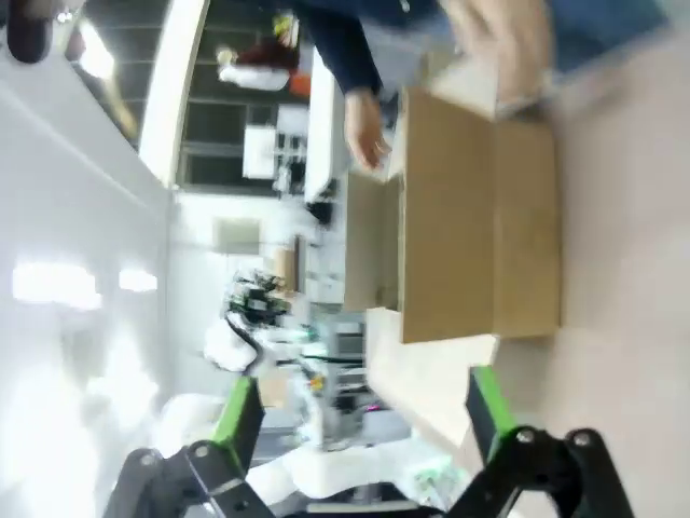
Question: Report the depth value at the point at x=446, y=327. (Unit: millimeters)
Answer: 391mm

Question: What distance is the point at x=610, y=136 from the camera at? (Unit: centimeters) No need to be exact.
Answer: 34cm

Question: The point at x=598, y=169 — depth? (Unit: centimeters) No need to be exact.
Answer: 37cm

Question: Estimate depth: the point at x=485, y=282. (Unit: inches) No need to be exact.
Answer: 16in

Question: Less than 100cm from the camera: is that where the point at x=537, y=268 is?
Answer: Yes

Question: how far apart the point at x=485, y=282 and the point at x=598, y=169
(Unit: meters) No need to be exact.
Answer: 0.19m

